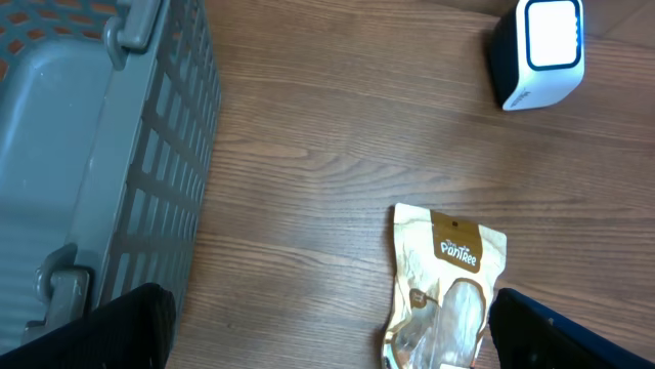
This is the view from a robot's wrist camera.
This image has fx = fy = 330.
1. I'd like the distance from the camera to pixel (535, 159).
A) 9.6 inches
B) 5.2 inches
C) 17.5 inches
C) 17.5 inches
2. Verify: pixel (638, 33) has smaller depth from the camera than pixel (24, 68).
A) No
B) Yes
A) No
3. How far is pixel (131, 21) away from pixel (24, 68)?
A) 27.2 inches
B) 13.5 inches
B) 13.5 inches
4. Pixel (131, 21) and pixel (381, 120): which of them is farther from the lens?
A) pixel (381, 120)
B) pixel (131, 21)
A) pixel (381, 120)
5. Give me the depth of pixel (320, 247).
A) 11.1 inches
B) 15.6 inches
B) 15.6 inches
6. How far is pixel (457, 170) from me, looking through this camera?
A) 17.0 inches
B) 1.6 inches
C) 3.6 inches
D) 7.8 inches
A) 17.0 inches
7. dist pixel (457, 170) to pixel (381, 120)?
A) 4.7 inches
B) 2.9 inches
A) 4.7 inches
